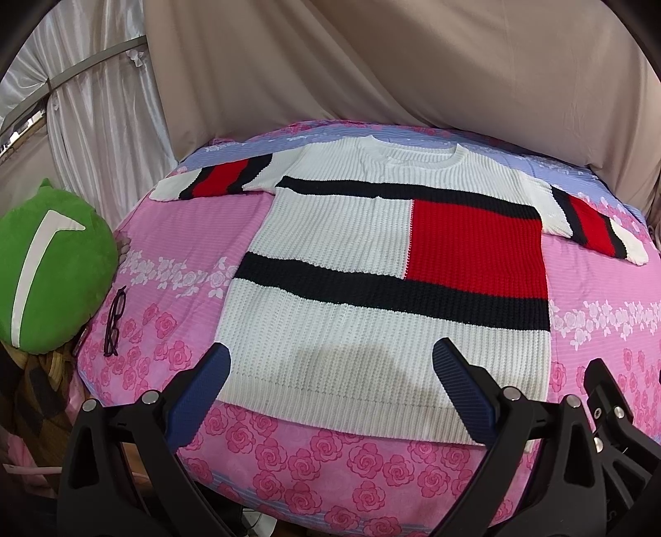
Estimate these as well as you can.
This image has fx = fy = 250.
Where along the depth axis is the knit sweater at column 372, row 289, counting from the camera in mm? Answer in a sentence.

Seen from the camera, the knit sweater at column 372, row 289 lies at a depth of 294 millimetres.

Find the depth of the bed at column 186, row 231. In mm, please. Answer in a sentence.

The photo places the bed at column 186, row 231 at a depth of 422 millimetres.

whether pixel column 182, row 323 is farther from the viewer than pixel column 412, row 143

no

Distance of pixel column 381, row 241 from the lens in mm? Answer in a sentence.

The distance from the camera to pixel column 381, row 241 comes out to 336 millimetres.

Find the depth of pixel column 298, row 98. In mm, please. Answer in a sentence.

The distance from the camera to pixel column 298, row 98 is 604 millimetres.

